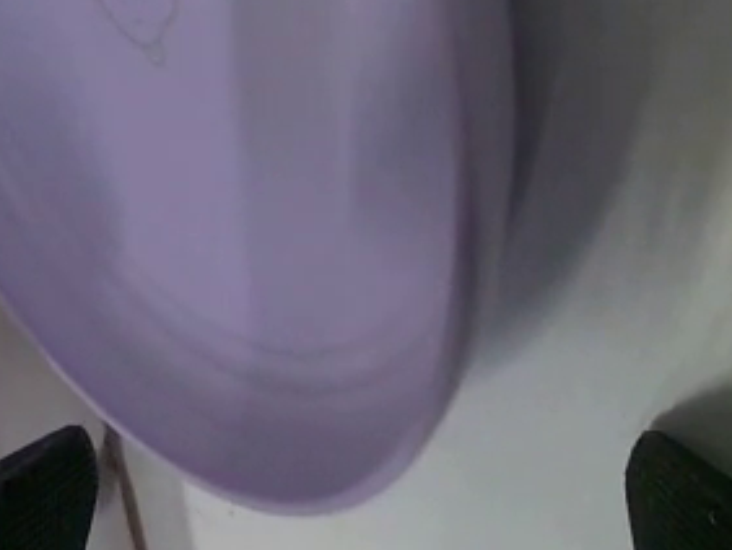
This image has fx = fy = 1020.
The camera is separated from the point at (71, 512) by 5.5 inches.
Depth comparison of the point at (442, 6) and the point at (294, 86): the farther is the point at (294, 86).
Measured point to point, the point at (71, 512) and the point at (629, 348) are 3.1 inches apart.
